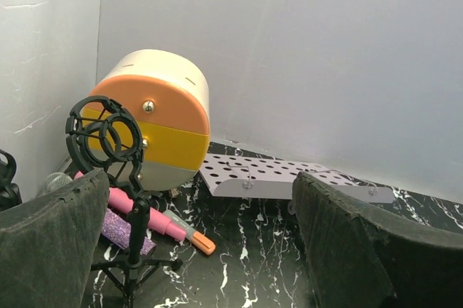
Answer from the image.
To bring the tool in line with the glittery purple mic at (115,226), nudge it left.
The pink handheld microphone at (161,224) lies roughly 16.7 inches from the fingertips.
